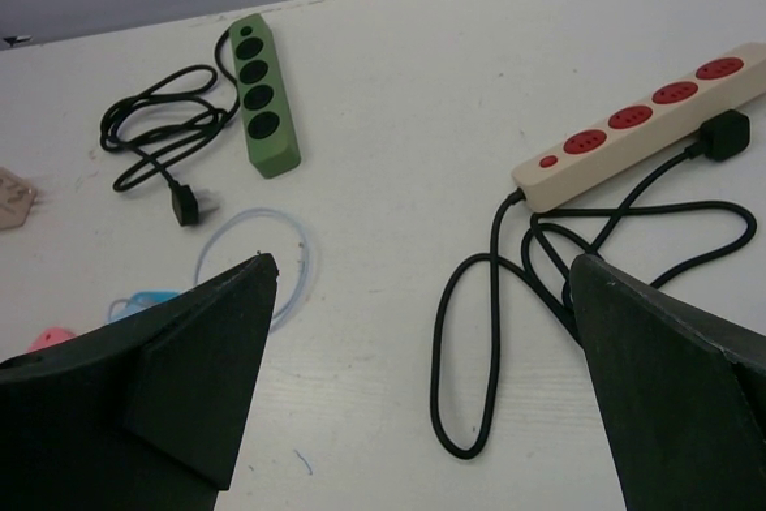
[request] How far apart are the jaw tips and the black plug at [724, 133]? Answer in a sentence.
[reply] The gap from the gripper tips to the black plug at [724, 133] is around 37.0 centimeters.
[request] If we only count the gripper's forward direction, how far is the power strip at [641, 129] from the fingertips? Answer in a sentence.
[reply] The fingertips would draw even with the power strip at [641, 129] after a forward move of 23.2 centimeters.
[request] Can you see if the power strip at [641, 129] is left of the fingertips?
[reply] no
